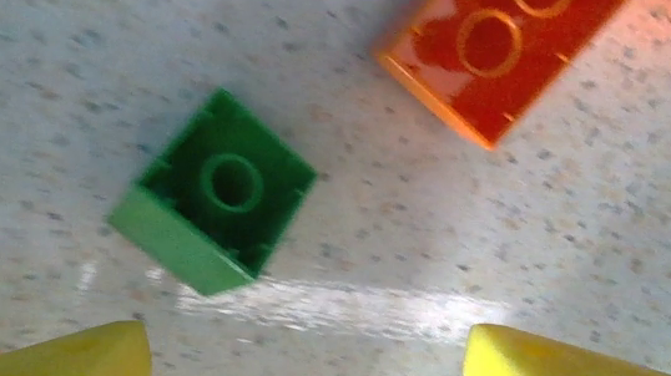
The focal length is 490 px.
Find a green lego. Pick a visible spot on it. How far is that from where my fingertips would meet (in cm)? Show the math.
Where the fingertips would meet: at (305, 347), depth ~ 9.3 cm
Green lego: at (208, 211), depth ~ 10.8 cm
Ahead = object depth - fingertip depth = 10.8 - 9.3 = 1.5 cm
Right of the fingertips ~ -2.1 cm
Down from the fingertips ~ -2.5 cm
Total distance = sqrt(ahead**2 + right**2 + down**2) = sqrt(1.5**2 + (-2.1)**2 + (-2.5)**2) = 3.6 cm
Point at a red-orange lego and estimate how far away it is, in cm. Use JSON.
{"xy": [494, 28], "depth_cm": 9.9}
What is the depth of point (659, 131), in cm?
12.9
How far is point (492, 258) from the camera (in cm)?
13.5
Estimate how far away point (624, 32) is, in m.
0.121
